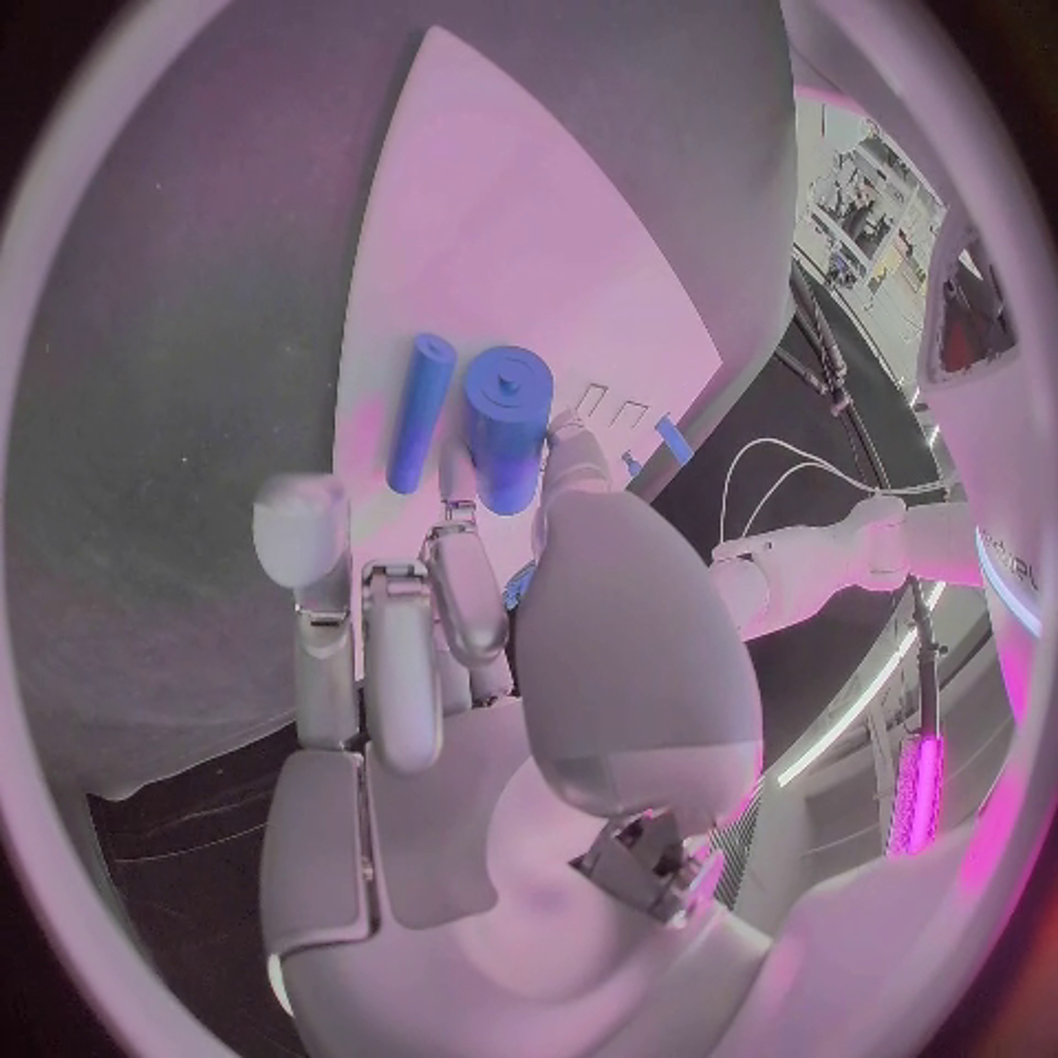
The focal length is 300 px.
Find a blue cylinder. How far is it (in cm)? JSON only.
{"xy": [430, 369], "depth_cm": 8.1}
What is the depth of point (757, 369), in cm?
47.8
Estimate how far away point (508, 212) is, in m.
0.070
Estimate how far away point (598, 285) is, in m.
0.112
